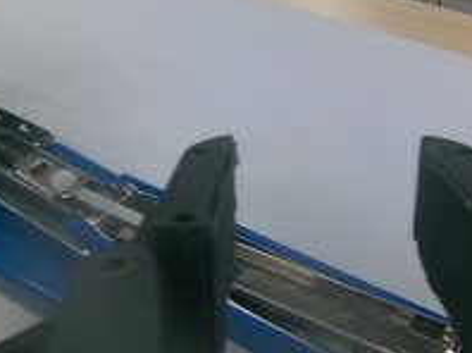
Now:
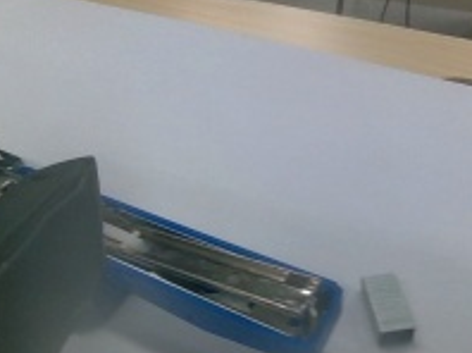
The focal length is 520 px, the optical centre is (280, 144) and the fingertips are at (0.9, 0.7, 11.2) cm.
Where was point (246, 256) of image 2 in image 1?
[354, 286]
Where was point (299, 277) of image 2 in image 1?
[429, 322]
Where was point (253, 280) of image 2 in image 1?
[367, 321]
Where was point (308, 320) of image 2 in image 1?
out of view
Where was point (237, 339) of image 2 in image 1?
out of view
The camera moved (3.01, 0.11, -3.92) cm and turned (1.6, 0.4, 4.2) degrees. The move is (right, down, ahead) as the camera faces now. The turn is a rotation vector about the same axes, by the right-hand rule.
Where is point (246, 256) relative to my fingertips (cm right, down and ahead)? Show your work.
Same point in image 1: (354, 286)
Lens distortion: small
Corrected for the turn = (354, 286) rotated by (-1.6, -0.4, -4.2) degrees = (362, 296)
Disparity in x = 362 - 246 = 116 px
Pixels from centre = 362 - 280 = 82 px
Depth = (focal length * move right - pixels from centre * move ahead) / disparity = (520 * 3.01 - 82 * (-3.92)) / 116 = (1565.2 - (-321.44)) / 116 = 1886.64 / 116 = 16.3 cm
Right of the camera = (x - centre x) * depth / focal length = (246 - 280) * 16.3 / 520 = -1.1 cm
Down from the camera = (y - centre y) * depth / focal length = (256 - 144) * 16.3 / 520 = 3.5 cm
From the fingertips = (right, down, depth) - fingertips = (-1.1, 3.5, 16.3) - (0.9, 0.7, 11.2) = (-2.0, 2.8, 5.1) cm
Would closing now pinch that exact spot? no
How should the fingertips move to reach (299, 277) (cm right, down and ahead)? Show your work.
Same point in image 1: (429, 322)
Lens distortion: small
Corrected for the turn = (429, 322) rotated by (-1.6, -0.4, -4.2) degrees = (440, 327)
Disparity in x = 440 - 299 = 141 px
Pixels from centre = 440 - 280 = 160 px
Depth = (focal length * move right - pixels from centre * move ahead) / disparity = (520 * 3.01 - 160 * (-3.92)) / 141 = (1565.2 - (-627.2)) / 141 = 2192.4 / 141 = 15.5 cm
Right of the camera = (x - centre x) * depth / focal length = (299 - 280) * 15.5 / 520 = 0.6 cm
Down from the camera = (y - centre y) * depth / focal length = (277 - 144) * 15.5 / 520 = 4.0 cm
From the fingertips = (right, down, depth) - fingertips = (0.6, 4.0, 15.5) - (0.9, 0.7, 11.2) = (-0.3, 3.3, 4.3) cm
Would closing now pinch that exact spot? no
